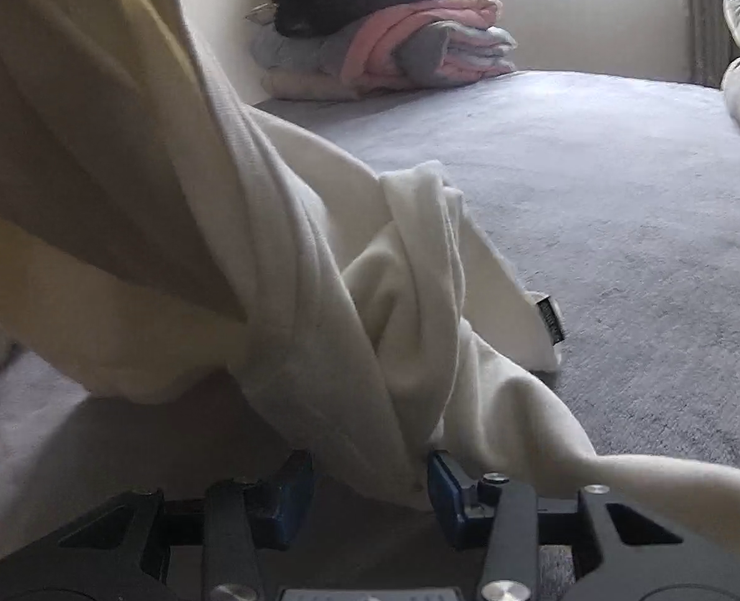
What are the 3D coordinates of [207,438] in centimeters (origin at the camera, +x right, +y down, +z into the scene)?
(-9.6, 7.9, 25.0)

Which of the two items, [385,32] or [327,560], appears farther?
[385,32]

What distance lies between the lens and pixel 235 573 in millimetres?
57

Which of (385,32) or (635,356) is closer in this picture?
(635,356)

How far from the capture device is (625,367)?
0.234 meters

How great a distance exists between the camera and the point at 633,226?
370 millimetres

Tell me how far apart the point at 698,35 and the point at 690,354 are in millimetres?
2208

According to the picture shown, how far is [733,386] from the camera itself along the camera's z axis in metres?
0.199

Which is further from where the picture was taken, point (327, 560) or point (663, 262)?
point (663, 262)

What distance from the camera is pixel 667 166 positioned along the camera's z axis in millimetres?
489

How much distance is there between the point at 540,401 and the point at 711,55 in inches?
91.98

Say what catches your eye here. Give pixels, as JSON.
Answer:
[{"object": "cream garment", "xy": [158, 207]}]

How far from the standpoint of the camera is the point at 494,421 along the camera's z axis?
14.9cm

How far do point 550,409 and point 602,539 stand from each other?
8.7 centimetres

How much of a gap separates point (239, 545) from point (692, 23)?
244.9 centimetres

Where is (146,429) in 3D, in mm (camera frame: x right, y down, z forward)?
(-145, 81, 266)

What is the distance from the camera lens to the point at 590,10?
5.909 ft

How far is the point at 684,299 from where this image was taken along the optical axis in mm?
272
